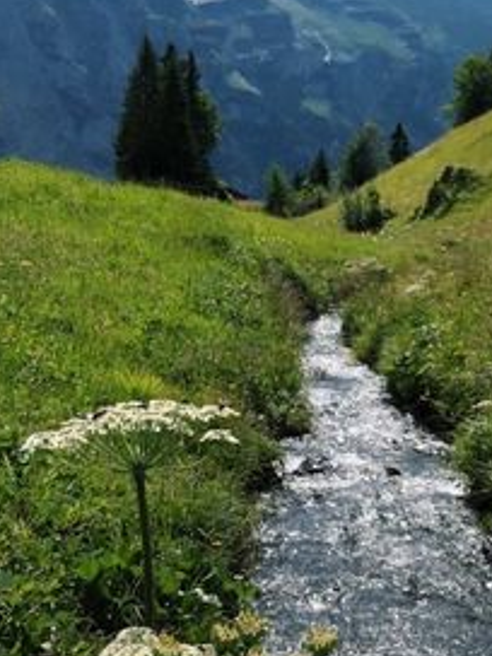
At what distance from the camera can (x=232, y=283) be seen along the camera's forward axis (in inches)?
1029

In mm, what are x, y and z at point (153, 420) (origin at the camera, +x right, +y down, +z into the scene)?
(-427, 430, 4724)

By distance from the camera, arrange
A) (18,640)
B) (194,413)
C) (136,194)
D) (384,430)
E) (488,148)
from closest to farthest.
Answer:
(194,413) < (18,640) < (384,430) < (136,194) < (488,148)

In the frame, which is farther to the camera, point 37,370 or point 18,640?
point 37,370

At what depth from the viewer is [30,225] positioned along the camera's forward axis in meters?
25.2

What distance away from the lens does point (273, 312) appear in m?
26.1

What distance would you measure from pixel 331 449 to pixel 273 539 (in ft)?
13.7

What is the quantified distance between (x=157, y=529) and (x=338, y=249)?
102 feet

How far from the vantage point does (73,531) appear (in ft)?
35.5

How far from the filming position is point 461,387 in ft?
62.3

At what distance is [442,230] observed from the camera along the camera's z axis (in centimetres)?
4761

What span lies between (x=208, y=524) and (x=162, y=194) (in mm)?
25337

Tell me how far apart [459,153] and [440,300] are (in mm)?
47522

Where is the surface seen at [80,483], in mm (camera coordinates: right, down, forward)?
(-1886, 1784, 11780)

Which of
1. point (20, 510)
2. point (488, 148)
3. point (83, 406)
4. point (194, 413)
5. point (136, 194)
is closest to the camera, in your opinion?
point (194, 413)

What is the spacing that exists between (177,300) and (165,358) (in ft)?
13.8

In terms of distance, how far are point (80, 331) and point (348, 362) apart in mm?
9077

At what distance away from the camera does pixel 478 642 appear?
35.0 feet

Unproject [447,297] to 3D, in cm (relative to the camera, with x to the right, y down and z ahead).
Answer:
(532, -80, 2596)

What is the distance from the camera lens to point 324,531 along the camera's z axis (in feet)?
44.6

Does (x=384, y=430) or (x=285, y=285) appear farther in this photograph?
(x=285, y=285)

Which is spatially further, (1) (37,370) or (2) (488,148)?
(2) (488,148)

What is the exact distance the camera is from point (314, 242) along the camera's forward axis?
136 ft
